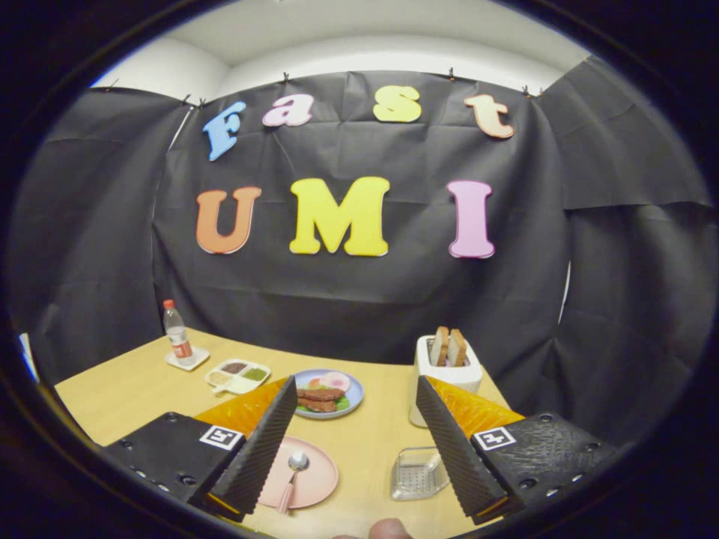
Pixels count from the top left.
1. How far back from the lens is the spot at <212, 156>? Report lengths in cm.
85.9 centimetres.
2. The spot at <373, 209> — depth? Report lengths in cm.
82.2 centimetres.
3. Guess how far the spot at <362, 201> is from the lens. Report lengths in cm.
82.6 centimetres.
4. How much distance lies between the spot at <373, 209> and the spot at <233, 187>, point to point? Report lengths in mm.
601 millimetres.
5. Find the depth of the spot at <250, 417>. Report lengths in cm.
8.1 centimetres.
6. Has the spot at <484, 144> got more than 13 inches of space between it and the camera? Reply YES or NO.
YES.
